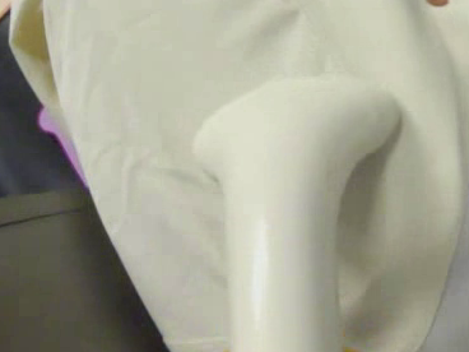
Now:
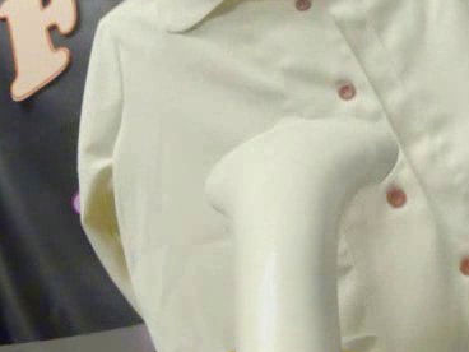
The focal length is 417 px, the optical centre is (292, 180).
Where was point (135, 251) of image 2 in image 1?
[63, 61]
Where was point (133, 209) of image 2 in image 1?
[62, 23]
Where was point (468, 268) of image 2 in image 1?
[435, 12]
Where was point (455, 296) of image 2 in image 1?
[428, 41]
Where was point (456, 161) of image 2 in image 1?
out of view
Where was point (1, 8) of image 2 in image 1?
out of view
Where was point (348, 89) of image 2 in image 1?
out of view
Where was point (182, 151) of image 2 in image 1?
out of view
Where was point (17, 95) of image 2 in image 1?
out of view
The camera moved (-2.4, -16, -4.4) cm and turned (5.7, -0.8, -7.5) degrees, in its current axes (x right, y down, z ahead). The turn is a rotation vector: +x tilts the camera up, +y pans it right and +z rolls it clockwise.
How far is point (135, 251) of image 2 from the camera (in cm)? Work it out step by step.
Match in image 1: (63, 61)
Lens distortion: too large to triangulate
Depth by eye ≈ 31.7 cm
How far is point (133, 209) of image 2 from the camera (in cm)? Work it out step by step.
Match in image 1: (62, 23)
Lens distortion: too large to triangulate
Depth by eye ≈ 32.3 cm
